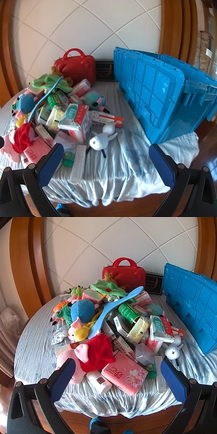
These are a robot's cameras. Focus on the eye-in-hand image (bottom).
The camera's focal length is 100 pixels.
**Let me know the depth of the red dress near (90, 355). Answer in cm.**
about 25.7 cm

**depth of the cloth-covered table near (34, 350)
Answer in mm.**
about 396 mm

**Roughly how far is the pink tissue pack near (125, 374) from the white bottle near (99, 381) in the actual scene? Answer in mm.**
about 78 mm

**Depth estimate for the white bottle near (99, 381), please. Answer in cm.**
about 25.6 cm

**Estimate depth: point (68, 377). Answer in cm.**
about 9.1 cm

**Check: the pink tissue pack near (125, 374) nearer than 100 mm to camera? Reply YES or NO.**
NO

